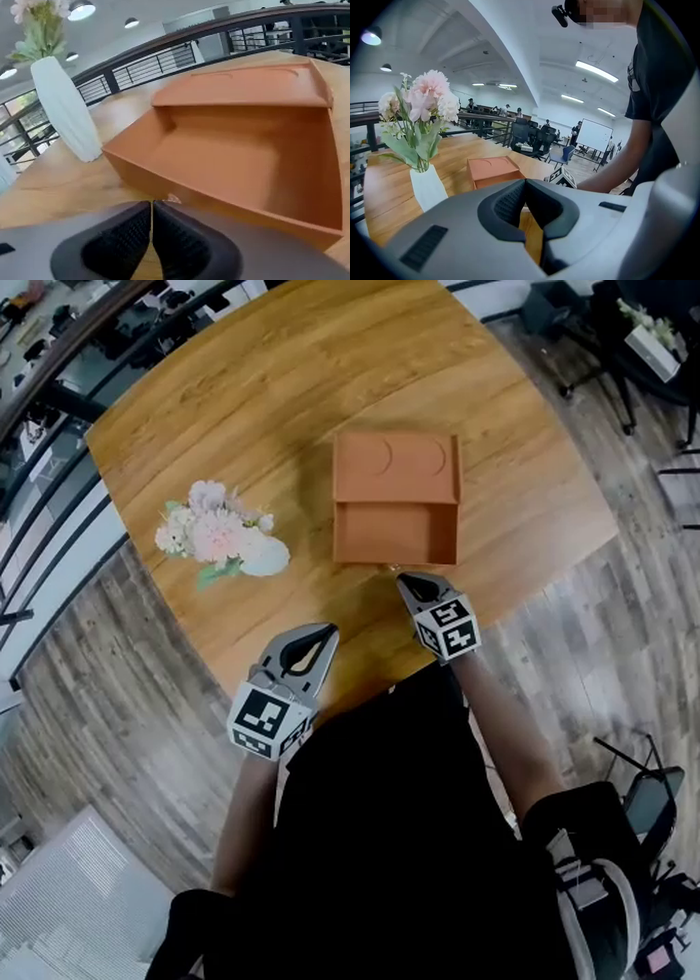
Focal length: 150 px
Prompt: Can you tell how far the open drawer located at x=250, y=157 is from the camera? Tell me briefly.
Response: I'd say 194 mm.

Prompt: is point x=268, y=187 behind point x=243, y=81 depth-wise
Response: No

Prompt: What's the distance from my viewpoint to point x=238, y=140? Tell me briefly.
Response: Estimated at 221 mm.

